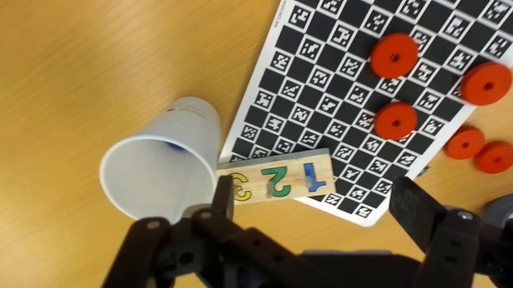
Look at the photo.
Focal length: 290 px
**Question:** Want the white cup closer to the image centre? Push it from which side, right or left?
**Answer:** Left.

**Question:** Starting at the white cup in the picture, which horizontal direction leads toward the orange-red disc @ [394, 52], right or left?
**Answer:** Right.

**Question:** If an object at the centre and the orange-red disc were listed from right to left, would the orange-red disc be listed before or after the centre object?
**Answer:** Before.

